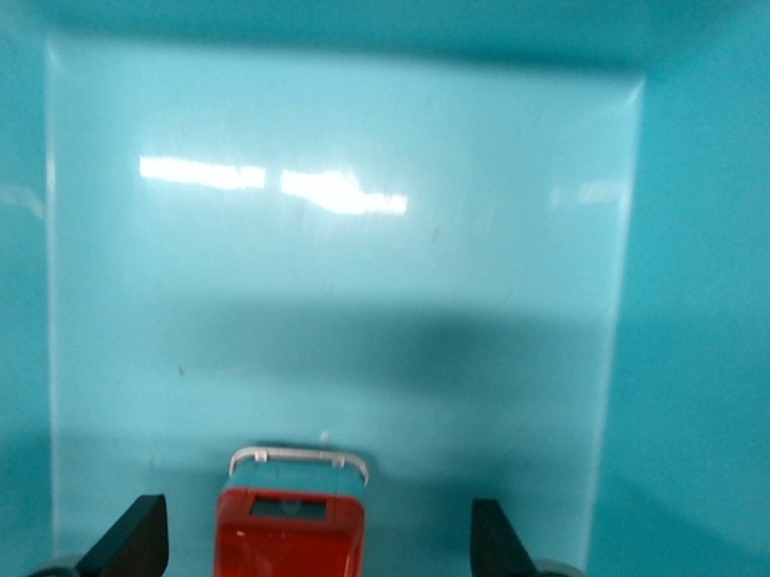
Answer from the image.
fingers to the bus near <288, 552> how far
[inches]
Roughly 0.7 inches.
